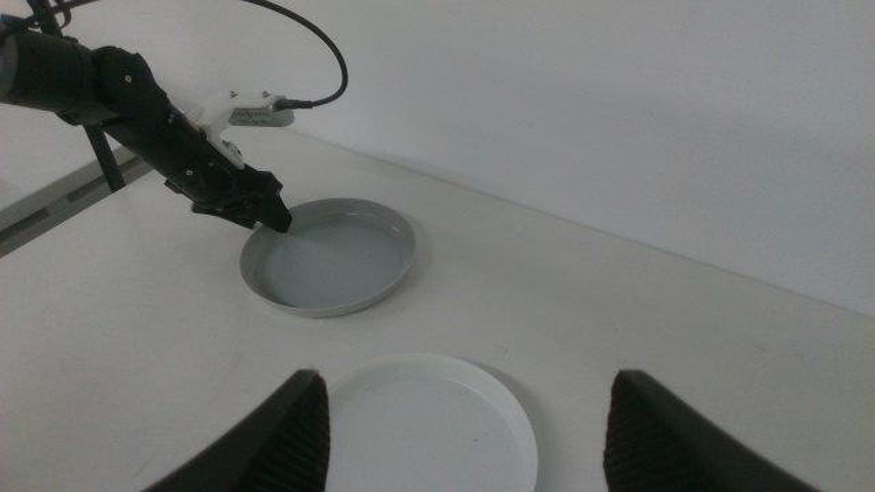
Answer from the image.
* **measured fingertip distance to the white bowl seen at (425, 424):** 41.1cm
